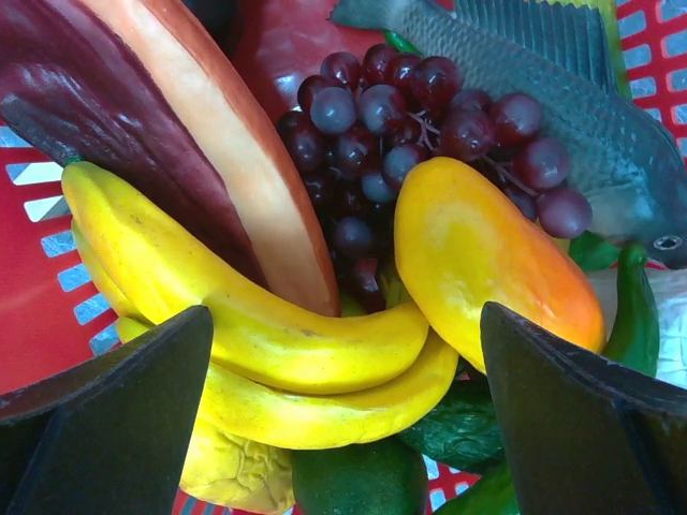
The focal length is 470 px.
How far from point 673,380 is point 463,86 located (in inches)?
5.62

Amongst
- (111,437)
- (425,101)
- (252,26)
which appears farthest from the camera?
(252,26)

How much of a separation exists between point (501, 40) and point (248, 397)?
6.73 inches

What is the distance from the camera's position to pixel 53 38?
14.6 centimetres

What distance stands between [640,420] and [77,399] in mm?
89

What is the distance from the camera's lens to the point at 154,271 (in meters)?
0.146

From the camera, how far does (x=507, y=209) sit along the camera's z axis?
0.518 feet

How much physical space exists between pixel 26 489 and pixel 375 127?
167 mm

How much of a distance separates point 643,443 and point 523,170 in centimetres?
13.2

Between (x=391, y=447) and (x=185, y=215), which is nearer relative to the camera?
(x=185, y=215)

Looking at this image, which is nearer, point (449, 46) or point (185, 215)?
point (185, 215)

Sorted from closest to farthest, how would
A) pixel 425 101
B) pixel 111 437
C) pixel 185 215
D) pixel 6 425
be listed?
pixel 6 425 < pixel 111 437 < pixel 185 215 < pixel 425 101

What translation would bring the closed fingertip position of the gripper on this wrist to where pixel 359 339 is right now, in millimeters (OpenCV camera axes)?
(5, 9, 11)

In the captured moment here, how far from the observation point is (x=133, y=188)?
0.159 meters

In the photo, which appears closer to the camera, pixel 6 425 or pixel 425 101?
pixel 6 425

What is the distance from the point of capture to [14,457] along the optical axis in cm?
6.2

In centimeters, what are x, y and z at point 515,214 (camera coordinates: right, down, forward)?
(6.0, -1.5, 15.9)

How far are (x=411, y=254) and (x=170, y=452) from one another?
0.096 meters

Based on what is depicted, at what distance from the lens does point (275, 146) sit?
0.167 m

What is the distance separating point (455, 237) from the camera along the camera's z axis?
155 millimetres

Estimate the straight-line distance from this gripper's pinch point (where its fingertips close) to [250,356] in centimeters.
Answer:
3.3

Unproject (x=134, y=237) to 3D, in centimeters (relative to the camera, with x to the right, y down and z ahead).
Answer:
(-6.6, -0.6, 14.6)

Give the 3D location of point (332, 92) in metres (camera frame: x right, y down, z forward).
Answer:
(-0.005, -0.071, 0.199)

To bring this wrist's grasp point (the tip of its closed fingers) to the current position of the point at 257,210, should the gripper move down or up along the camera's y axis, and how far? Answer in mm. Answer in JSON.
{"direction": "up", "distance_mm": 36}

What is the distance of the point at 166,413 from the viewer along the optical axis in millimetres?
113

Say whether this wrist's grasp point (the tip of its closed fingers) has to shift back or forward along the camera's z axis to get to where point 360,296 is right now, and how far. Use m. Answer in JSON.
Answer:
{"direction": "forward", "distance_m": 0.061}

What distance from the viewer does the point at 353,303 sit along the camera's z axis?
20.8 cm
